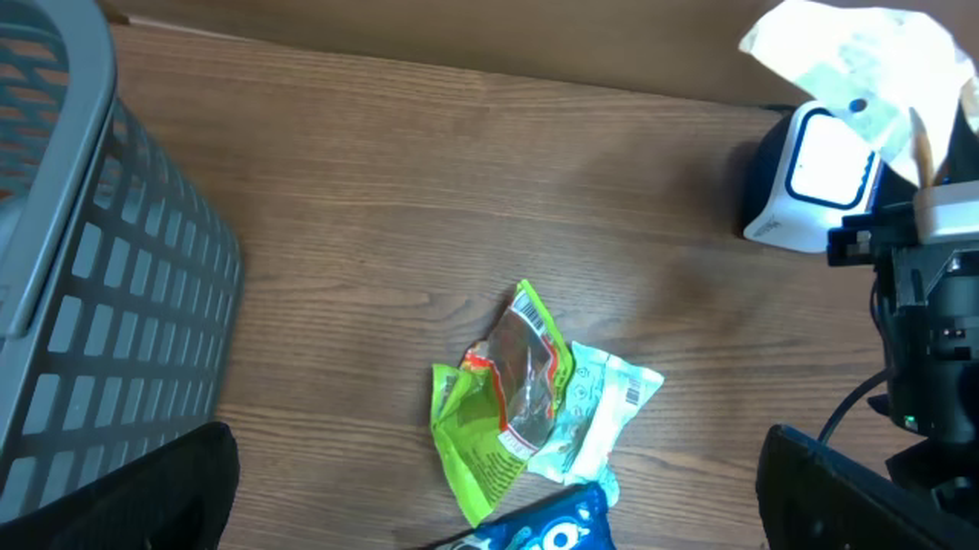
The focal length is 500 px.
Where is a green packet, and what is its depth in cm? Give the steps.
Position in the image: (497, 396)
Endpoints: (442, 458), (564, 341)
Apparent size = √((564 − 442)² + (458 − 341)²) = 169 px
Actual size ≈ 14.5 cm
Depth = focal length × actual size / apparent size = 500 × 14.5 / 169 = 42.9 cm
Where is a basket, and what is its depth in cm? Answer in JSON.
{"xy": [120, 258], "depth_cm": 26.9}
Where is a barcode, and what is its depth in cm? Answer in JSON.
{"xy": [634, 381], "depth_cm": 44.0}
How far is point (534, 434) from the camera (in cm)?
40.0
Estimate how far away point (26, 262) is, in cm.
18.9
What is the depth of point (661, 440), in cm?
46.1
